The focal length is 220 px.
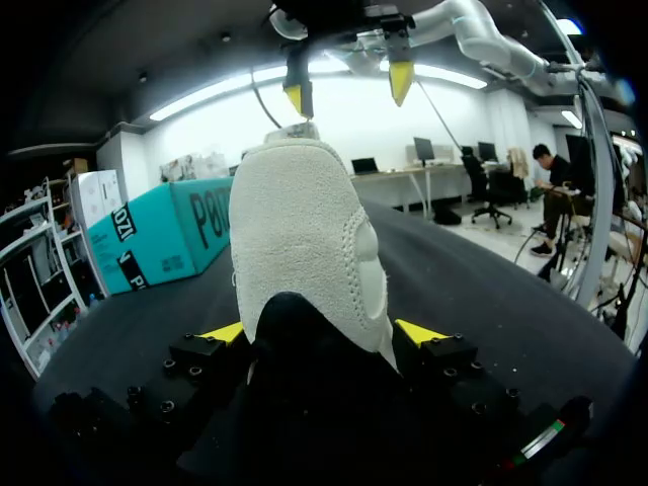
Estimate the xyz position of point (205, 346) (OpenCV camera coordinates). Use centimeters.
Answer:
(-4.6, 3.8, 6.7)

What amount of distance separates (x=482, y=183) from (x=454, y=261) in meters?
3.11

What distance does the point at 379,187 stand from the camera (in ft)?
10.51

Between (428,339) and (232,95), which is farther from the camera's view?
(232,95)

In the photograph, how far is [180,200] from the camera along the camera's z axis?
0.916ft

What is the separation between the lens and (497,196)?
2224 mm

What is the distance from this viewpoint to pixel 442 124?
2926 mm

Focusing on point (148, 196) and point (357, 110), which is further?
point (357, 110)

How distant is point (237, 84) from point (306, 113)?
3168 millimetres

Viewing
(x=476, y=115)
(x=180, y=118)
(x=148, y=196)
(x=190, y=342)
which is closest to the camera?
(x=190, y=342)

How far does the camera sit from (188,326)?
0.574 feet

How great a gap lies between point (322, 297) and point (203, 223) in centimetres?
36.1

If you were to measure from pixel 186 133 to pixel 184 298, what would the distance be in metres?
3.62

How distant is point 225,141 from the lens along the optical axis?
8.771 feet

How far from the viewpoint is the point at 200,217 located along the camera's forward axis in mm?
342

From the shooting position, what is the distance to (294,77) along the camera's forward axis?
167 mm

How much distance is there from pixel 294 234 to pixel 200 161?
326.9cm

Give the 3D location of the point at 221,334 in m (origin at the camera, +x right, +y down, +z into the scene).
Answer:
(-0.048, 0.040, 0.085)

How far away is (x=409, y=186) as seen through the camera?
3.24 m

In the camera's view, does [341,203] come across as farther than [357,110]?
No

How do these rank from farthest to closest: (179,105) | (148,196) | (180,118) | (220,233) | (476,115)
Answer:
1. (476,115)
2. (180,118)
3. (179,105)
4. (220,233)
5. (148,196)

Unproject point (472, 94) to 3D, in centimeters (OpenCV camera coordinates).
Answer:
(308.1, -321.5, 275.7)

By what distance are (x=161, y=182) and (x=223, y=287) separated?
12.331ft
